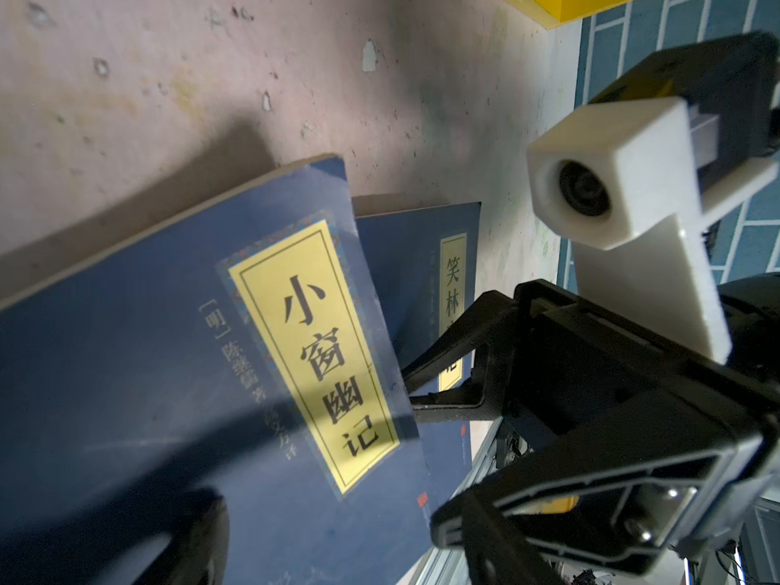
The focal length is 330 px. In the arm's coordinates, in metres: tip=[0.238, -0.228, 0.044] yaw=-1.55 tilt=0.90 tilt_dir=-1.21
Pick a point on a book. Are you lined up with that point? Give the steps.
Book: pixel (195, 364)
Where the gripper would land if it went straight down: (299, 483)
Error right in the image ≈ -0.029 m
Error up in the image ≈ 0.044 m
Image right, in the arm's axes = (cos(yaw), sin(yaw)) = (cos(-1.55), sin(-1.55)) = (0.021, -1.000)
Image up, in the arm's axes = (-sin(yaw), cos(yaw)) = (1.000, 0.021)
Move = error right * image right + error up * image up = -0.029 * (0.021, -1.000) + 0.044 * (1.000, 0.021) = (0.043, 0.030) m
Goal = tip + move = (0.238, -0.228) + (0.043, 0.030) = (0.281, -0.198) m
Length of the move = sqrt(0.043^2 + 0.030^2) = 0.052 m
Lined up (within 0.02 m)? 0.052 >= 0.02, so no
